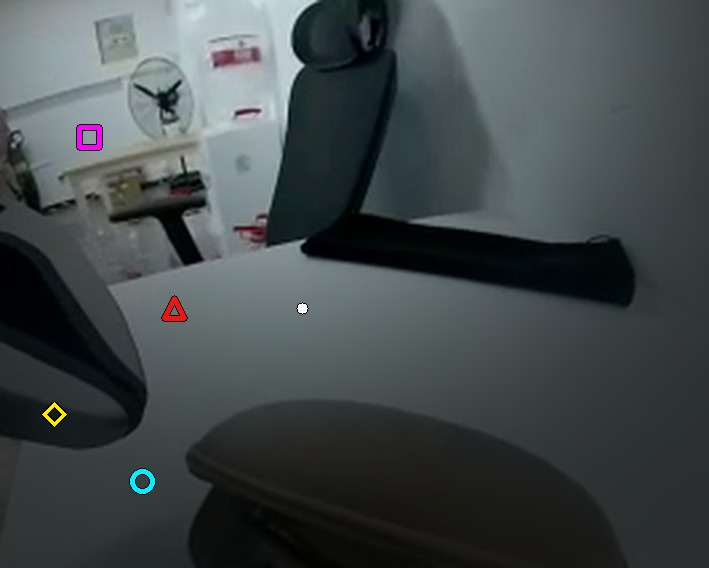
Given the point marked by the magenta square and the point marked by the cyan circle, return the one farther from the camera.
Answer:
The point marked by the magenta square, I'd say.
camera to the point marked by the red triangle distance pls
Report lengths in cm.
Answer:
Depth: 38.4 cm.
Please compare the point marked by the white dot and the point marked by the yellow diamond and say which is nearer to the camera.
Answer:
Going with the point marked by the yellow diamond.
